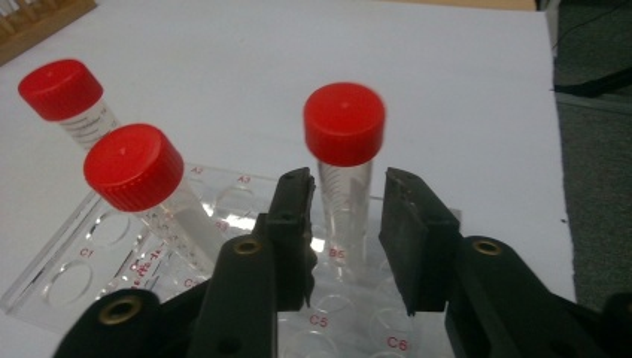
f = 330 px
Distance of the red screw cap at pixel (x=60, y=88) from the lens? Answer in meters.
0.101 meters
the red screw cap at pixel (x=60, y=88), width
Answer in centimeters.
2.0 centimeters
